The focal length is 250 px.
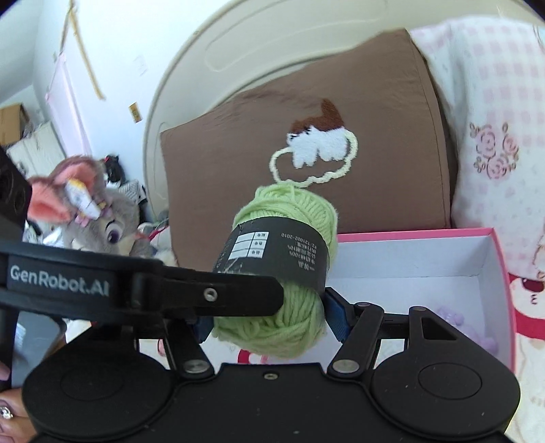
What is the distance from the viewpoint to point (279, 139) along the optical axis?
0.391 metres

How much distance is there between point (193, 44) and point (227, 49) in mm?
103

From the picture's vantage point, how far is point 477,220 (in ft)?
0.912

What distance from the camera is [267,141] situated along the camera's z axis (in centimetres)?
40.9

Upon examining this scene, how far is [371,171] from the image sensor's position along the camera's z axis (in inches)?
12.44

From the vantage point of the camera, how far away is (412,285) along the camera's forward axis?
0.361m

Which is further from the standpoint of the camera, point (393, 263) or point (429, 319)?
point (393, 263)

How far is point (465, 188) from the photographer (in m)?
0.283

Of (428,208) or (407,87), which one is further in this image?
(428,208)

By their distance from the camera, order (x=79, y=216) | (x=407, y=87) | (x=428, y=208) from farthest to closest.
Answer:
(x=79, y=216)
(x=428, y=208)
(x=407, y=87)

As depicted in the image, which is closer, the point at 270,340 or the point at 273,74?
the point at 270,340

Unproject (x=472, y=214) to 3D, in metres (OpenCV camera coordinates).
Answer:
(0.295, -0.031, 0.283)

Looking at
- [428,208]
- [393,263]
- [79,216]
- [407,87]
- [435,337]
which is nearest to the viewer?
[435,337]

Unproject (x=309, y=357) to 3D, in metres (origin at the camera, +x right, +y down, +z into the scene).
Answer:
(0.058, 0.183, 0.346)

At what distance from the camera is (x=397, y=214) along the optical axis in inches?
12.92

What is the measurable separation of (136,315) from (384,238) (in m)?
0.337

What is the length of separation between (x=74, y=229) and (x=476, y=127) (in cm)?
71.6

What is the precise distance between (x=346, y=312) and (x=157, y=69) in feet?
3.030

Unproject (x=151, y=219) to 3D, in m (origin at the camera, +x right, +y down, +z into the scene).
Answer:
(-0.621, -0.087, 1.215)

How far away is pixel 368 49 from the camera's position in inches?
10.22

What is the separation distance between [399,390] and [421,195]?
1.073 feet

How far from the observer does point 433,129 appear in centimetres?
25.9

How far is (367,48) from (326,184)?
0.215m
